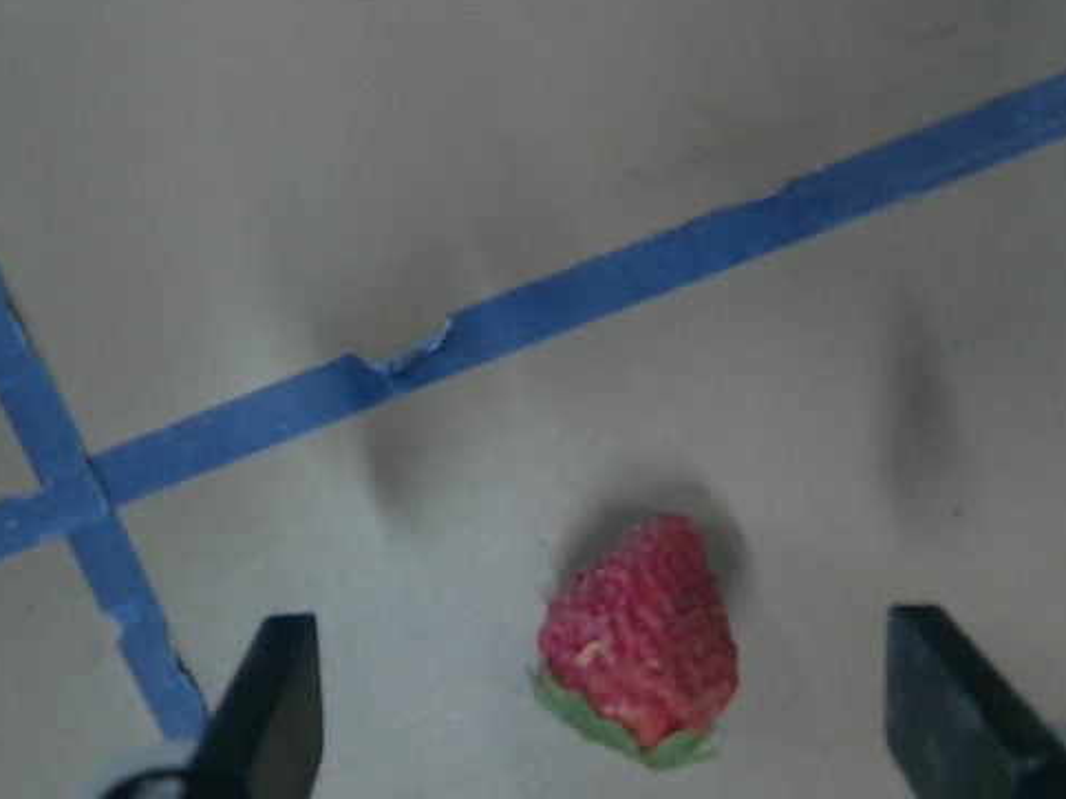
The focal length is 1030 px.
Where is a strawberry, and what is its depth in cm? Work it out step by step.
Position in the image: (636, 634)
Edges: (600, 740), (697, 530)
Span in pixels = sqrt((697 - 600)^2 + (740 - 530)^2) = 231 px
Physical span: about 3.7 cm
Depth = focal length * physical span / span in pixels = 1030 * 3.7 / 231 = 16.5 cm
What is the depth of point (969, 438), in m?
0.17
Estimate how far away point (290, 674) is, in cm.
13.0
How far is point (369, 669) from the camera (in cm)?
18.1
